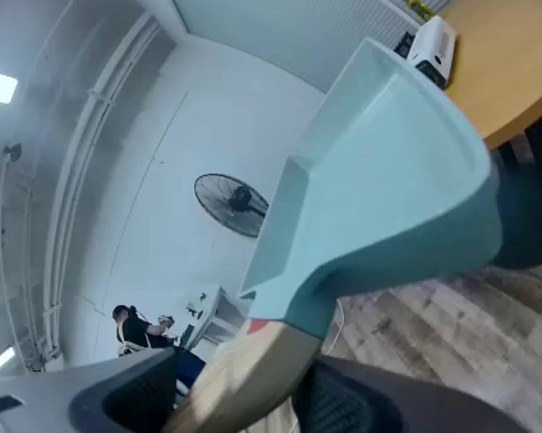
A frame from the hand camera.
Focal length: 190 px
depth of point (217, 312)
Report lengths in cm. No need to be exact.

I'd say 194 cm.

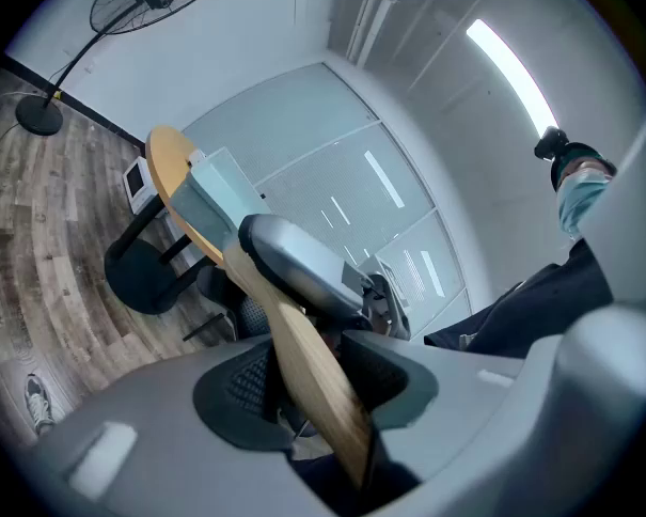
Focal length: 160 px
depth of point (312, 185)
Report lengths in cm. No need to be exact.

I'd say 130 cm.

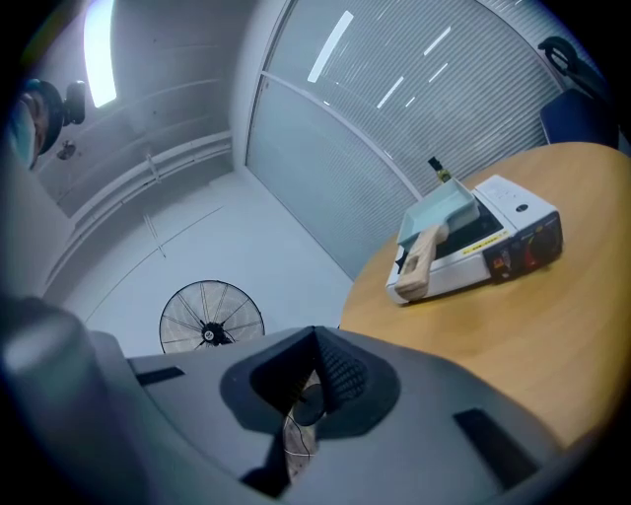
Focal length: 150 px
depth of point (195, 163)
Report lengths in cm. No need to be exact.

I'd say 133 cm.

